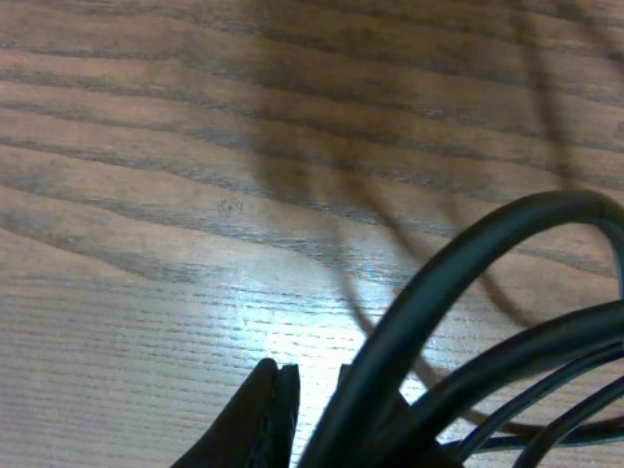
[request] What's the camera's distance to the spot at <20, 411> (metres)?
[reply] approximately 0.161 metres
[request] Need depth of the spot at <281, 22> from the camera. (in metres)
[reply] approximately 0.118 metres
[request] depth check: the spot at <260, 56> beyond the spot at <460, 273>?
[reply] yes
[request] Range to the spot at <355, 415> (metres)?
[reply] approximately 0.064 metres
